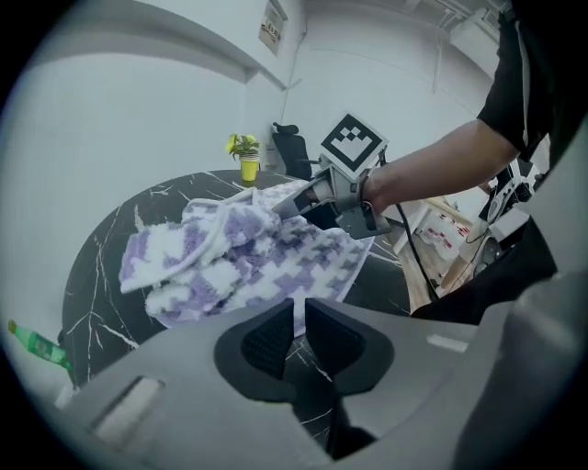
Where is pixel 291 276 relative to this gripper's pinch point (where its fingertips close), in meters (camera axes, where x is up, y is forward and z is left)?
(-0.012, 0.086, 0.015)

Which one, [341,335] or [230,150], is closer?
[341,335]

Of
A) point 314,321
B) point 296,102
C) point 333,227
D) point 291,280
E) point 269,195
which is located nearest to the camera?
point 314,321

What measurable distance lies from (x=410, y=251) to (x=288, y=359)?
7.212 ft

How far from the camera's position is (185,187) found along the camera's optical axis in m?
0.377

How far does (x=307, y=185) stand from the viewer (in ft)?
0.579

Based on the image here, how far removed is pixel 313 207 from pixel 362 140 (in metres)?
0.101

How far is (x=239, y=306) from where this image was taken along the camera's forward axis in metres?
0.150

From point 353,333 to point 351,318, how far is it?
1.1 cm

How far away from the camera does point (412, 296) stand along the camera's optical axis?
41.71 inches

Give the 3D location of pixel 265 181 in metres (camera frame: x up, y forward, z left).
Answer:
(0.191, 0.500, 0.119)

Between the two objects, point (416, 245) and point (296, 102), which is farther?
point (416, 245)

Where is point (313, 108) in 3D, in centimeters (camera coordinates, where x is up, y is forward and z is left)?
(150.2, 136.0, -20.9)

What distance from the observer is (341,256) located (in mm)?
245

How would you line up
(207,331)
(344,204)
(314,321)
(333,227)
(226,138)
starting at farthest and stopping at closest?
(226,138), (333,227), (344,204), (314,321), (207,331)

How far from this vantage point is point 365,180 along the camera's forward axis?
0.532 feet

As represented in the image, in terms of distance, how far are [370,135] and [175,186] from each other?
0.555 m

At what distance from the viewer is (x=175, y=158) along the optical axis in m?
0.618

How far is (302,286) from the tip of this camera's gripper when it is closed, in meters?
0.079

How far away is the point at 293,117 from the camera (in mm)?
1452

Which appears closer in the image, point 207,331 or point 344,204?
point 207,331

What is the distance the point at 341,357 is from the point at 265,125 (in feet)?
5.799

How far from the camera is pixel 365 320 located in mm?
66

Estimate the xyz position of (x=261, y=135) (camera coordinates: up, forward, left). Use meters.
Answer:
(1.041, 1.300, 0.379)

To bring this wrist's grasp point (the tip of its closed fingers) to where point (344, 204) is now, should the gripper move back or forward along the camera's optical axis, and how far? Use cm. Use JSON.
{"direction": "forward", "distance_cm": 5.3}

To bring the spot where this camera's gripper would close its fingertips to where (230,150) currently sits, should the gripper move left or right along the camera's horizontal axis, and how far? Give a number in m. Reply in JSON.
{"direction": "left", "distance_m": 0.222}

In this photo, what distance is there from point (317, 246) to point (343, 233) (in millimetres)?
83
